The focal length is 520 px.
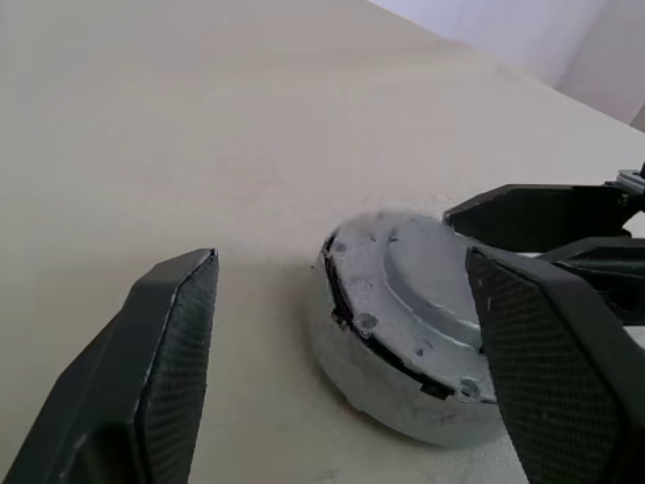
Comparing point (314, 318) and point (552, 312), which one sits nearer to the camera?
point (552, 312)

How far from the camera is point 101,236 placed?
0.202 meters

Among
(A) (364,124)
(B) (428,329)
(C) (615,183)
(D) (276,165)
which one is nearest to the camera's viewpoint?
(B) (428,329)

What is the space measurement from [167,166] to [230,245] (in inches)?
2.45

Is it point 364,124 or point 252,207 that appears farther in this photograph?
point 364,124

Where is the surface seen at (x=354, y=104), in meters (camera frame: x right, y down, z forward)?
(0.024, -0.105, 0.391)

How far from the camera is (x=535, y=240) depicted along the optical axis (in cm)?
21.5

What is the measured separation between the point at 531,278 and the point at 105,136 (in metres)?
0.235

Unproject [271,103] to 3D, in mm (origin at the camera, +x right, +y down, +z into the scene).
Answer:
(-35, -95, 349)

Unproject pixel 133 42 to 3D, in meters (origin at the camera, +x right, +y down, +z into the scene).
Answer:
(-0.138, -0.146, 0.361)

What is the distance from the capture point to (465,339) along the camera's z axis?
0.546ft

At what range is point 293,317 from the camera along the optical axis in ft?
0.668

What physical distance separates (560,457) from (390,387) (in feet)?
0.299

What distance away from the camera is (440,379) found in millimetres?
156

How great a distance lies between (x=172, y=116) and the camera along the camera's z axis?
11.57 inches

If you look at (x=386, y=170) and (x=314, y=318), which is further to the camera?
(x=386, y=170)

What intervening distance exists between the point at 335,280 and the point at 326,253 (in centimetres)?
1.6

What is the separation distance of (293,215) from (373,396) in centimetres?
11.3

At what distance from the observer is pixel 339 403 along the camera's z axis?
0.587 ft

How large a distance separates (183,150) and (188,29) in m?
0.196

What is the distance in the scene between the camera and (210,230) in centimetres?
22.7

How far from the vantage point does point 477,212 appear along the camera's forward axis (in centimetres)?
20.9

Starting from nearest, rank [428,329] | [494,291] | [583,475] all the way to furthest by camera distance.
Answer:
[583,475]
[494,291]
[428,329]
